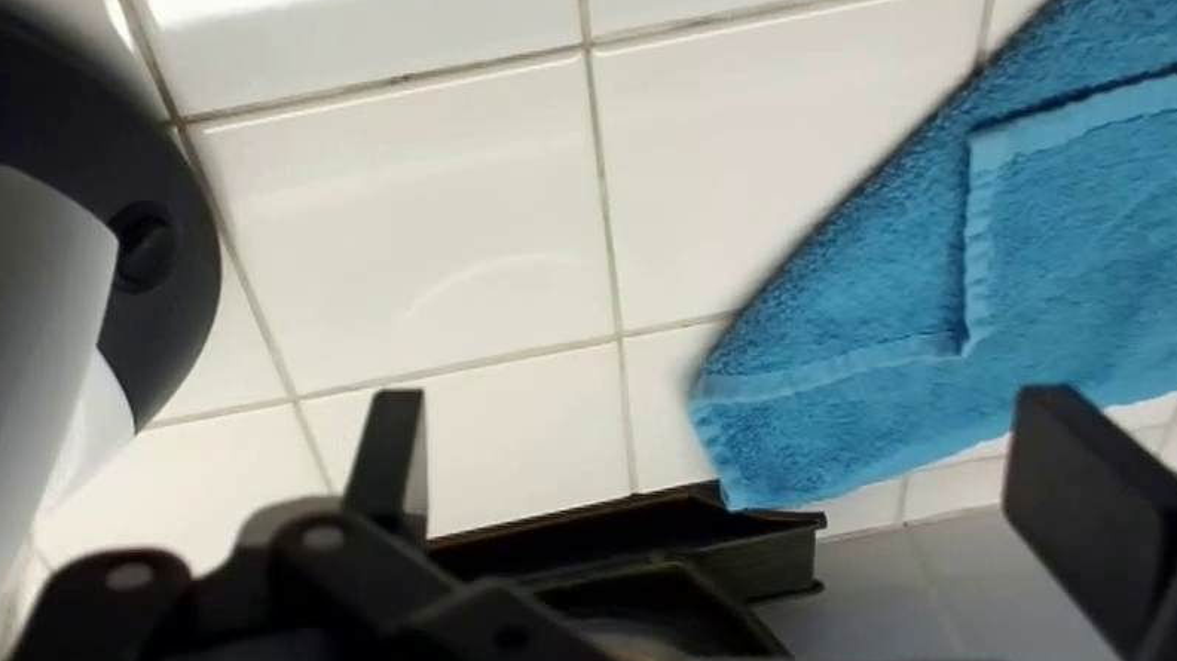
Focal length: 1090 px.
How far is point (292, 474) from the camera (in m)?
0.40
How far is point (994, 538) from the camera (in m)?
0.45
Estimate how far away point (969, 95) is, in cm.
31.1
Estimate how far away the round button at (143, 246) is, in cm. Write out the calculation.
True size ≈ 2.3 cm
Edges: (140, 202), (146, 290)
Size in pixels = √((146 − 140)² + (290 − 202)²) = 88 px
Depth = focal length × true size / size in pixels = 1090 × 2.3 / 88 = 28.5 cm
